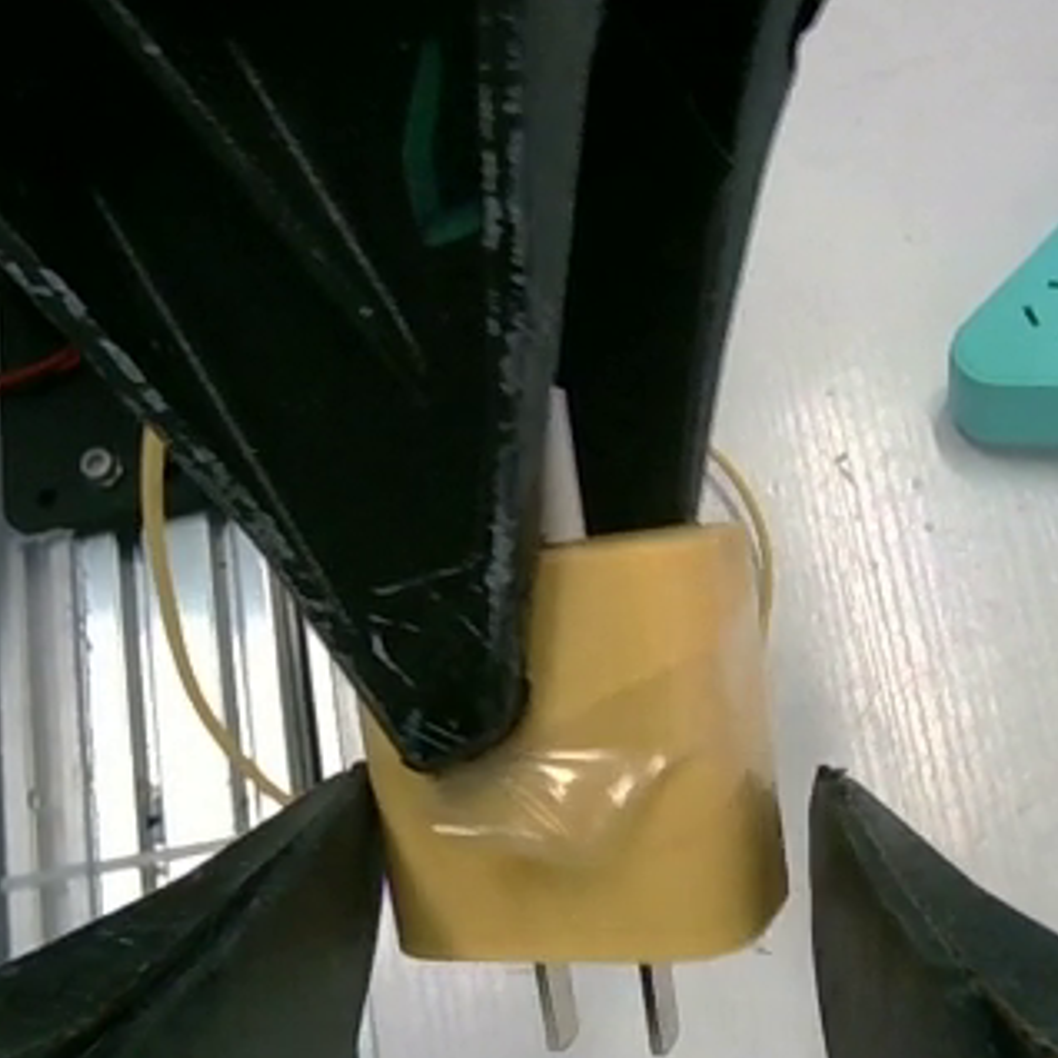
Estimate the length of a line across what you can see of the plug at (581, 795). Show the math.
Actual size ≈ 5.1 cm
Endpoints: (486, 960), (738, 526)
Apparent size = √((738 − 486)² + (960 − 526)²) = 502 px
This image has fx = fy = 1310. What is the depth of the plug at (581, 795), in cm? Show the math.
Distance = focal length × actual size / apparent size = 1310 × 5.1 / 502 = 13.3 cm
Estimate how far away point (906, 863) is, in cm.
11.1
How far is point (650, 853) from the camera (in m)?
0.13
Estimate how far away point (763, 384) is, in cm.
41.0
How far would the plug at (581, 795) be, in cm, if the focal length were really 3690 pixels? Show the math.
Distance = focal length × actual size / apparent size = 3690 × 5.1 / 502 = 37.5 cm
